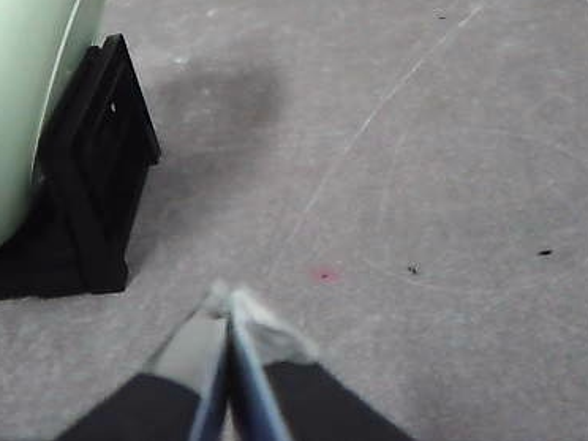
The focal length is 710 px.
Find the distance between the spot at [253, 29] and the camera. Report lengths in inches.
about 20.9 in
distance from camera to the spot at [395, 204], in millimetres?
about 341 mm
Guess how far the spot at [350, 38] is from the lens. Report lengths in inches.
about 19.3 in
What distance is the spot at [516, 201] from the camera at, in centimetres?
about 32.9 cm
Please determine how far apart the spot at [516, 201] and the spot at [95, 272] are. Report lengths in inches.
about 7.5 in
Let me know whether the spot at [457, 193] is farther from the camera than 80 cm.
no
